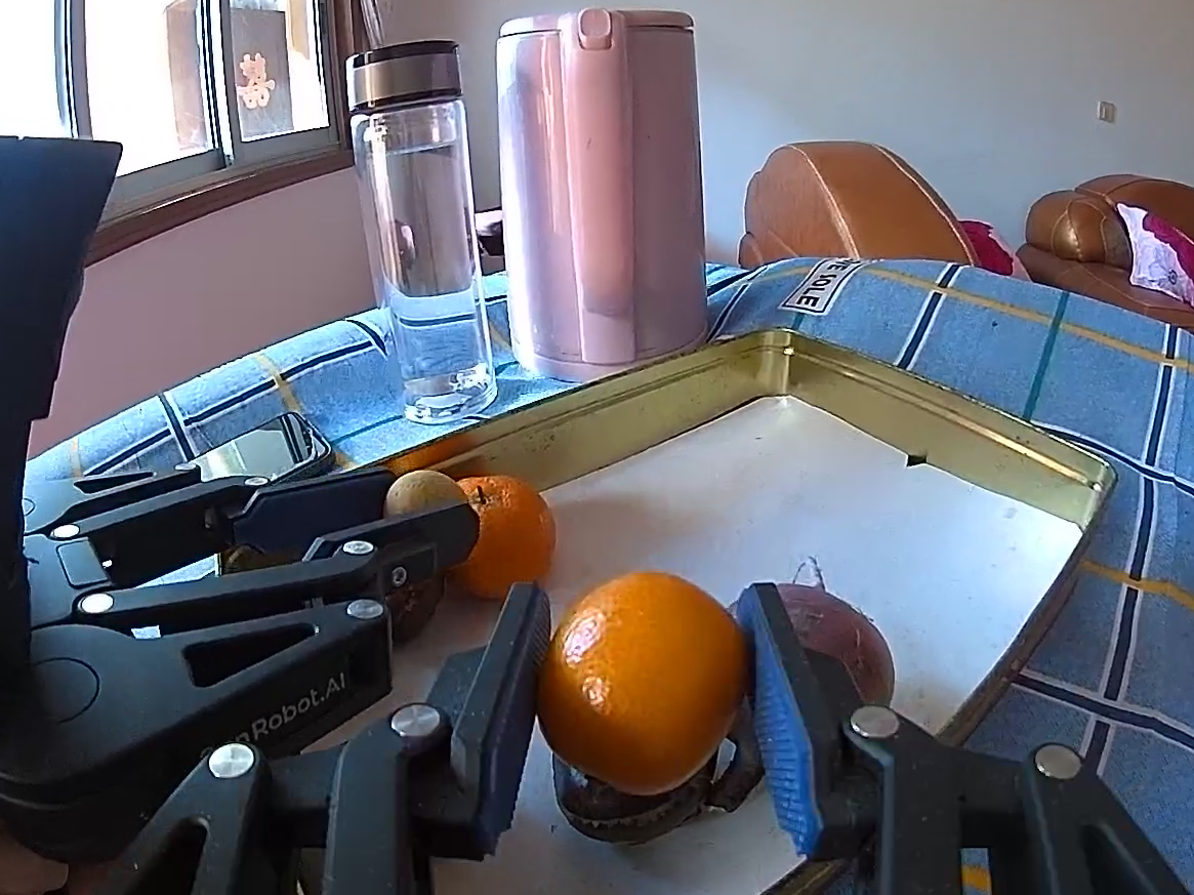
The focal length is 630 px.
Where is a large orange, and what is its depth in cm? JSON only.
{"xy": [640, 697], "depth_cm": 9.0}
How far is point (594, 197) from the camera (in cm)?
28.1
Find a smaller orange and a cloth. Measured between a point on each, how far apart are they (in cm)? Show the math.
Smaller orange: pixel (515, 548), depth ≈ 20.9 cm
Cloth: pixel (1175, 539), depth ≈ 20.5 cm
Offset in the image plane ≈ 28.5 cm
Depth offset = 20.9 - 20.5 = 0.4 cm
Distance = sqrt(offset in the image plane^2 + depth offset^2) = sqrt(28.5^2 + 0.4^2) = 28.5 cm
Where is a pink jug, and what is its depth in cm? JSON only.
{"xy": [600, 95], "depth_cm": 25.5}
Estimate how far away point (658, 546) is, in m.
0.243
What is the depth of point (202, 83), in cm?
116.6
